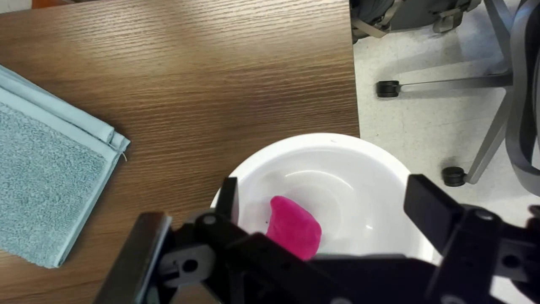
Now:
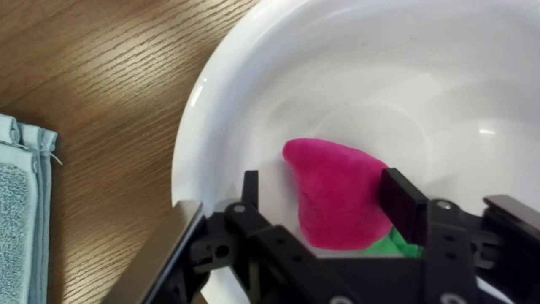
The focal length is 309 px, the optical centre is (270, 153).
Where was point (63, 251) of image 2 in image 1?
[100, 213]
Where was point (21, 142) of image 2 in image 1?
[110, 142]
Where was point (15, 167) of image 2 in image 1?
[101, 156]
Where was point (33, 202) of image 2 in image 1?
[101, 180]
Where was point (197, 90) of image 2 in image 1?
[240, 165]
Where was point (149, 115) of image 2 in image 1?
[192, 150]
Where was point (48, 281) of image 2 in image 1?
[81, 230]
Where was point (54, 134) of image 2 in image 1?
[128, 142]
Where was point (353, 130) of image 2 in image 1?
[306, 198]
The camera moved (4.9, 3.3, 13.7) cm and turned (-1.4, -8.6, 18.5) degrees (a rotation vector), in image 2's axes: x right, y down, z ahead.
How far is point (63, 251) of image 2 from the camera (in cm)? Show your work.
In image 1: (100, 213)
Lens distortion: small
Without the rotation = (100, 213) rotated by (1.4, 8.6, -18.5) degrees = (180, 242)
Shift in x = 180 - 63 = 117 px
Pixels from centre = 180 - 270 = -90 px
Depth = (focal length × move right - pixels from centre × move ahead) / shift = (309 × 4.9 - (-90) × 13.7) / 117 = (1514.1 - (-1233)) / 117 = 2747.1 / 117 = 23.5 cm
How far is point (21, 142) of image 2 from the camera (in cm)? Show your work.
In image 1: (110, 142)
Lens distortion: small
Without the rotation = (110, 142) rotated by (1.4, 8.6, -18.5) degrees = (168, 176)
Shift in x = 168 - 21 = 147 px
Pixels from centre = 168 - 270 = -102 px
Depth = (focal length × move right - pixels from centre × move ahead) / shift = (309 × 4.9 - (-102) × 13.7) / 147 = (1514.1 - (-1397.4)) / 147 = 2911.5 / 147 = 19.8 cm
